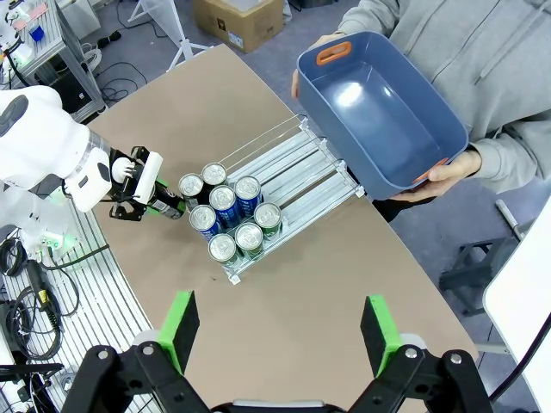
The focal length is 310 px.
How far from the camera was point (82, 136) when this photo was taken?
38.0 cm

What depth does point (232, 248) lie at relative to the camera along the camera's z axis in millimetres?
559

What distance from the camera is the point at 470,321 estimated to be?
1503 millimetres

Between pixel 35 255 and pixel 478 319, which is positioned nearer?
pixel 35 255

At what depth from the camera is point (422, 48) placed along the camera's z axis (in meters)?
0.490

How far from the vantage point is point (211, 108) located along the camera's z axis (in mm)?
820

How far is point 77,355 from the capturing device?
73.5 cm

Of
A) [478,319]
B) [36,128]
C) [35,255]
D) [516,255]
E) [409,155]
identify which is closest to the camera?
[36,128]

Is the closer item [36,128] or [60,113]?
[36,128]

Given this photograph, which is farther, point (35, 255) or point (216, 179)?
point (35, 255)

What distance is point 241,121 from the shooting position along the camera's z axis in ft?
2.646

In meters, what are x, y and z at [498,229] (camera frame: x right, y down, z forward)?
(1.453, 0.103, 1.640)

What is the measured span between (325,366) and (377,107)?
55.9 centimetres

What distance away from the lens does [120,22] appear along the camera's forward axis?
2.179 metres

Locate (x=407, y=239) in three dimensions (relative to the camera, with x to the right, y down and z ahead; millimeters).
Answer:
(752, 147, 1633)

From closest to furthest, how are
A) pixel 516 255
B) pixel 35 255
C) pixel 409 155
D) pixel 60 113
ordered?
pixel 60 113 < pixel 409 155 < pixel 516 255 < pixel 35 255

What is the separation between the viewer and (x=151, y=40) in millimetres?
2067

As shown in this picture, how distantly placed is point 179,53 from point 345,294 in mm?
1928

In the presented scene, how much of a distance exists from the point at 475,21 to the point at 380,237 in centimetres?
51.6

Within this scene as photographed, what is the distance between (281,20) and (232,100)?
1.563 metres

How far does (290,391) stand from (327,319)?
18.3 cm

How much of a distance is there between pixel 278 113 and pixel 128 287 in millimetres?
651

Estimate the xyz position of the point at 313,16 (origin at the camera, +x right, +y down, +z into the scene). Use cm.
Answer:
(31.6, -157.7, 211.7)
